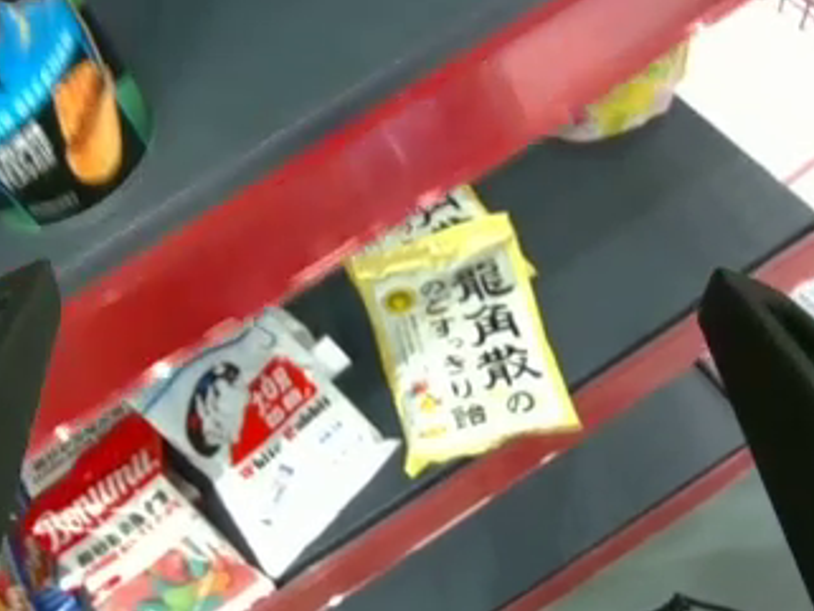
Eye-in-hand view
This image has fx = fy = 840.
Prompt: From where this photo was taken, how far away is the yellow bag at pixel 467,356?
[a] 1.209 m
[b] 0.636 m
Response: [b] 0.636 m

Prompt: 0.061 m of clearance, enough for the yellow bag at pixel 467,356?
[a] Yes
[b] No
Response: [b] No

